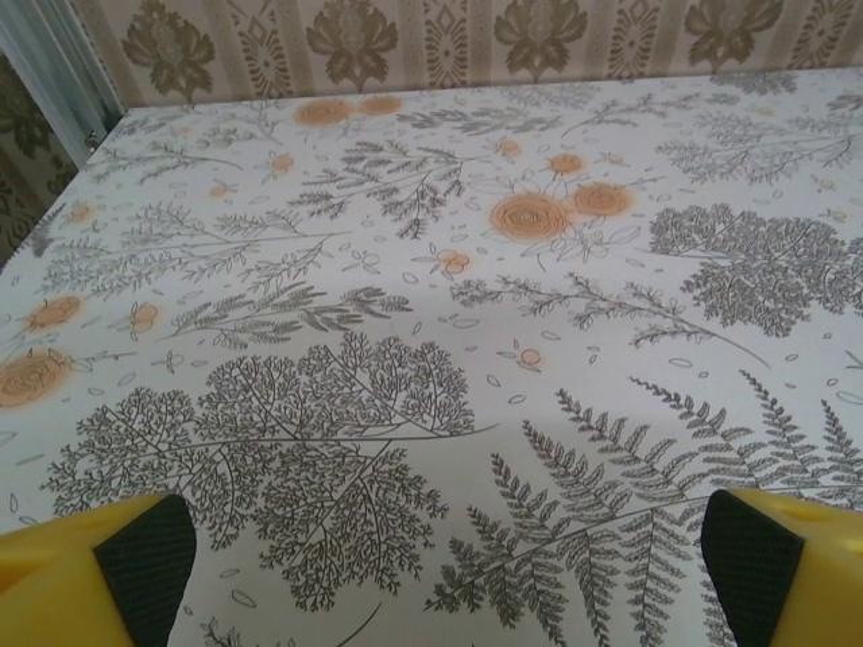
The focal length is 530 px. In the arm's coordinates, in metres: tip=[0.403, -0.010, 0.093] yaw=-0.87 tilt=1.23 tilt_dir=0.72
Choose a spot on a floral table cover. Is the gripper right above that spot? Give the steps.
Floral table cover: at (448, 351)
Where the gripper would land: (458, 634)
Offset right in the image ≈ -0.002 m
Offset up in the image ≈ 0.105 m
Image right, in the arm's axes = (cos(yaw), sin(yaw)) = (cos(-0.87), sin(-0.87)) = (0.645, -0.764)
Image up, in the arm's axes = (-sin(yaw), cos(yaw)) = (0.764, 0.645)
Move = offset right * image right + offset up * image up = -0.002 * (0.645, -0.764) + 0.105 * (0.764, 0.645) = (0.079, 0.069) m
Goal = tip + move = (0.403, -0.010) + (0.079, 0.069) = (0.482, 0.059) m
Distance to move = sqrt(0.079^2 + 0.069^2) = 0.105 m
Lined up (within 0.02 m)? 0.105 >= 0.02, so no
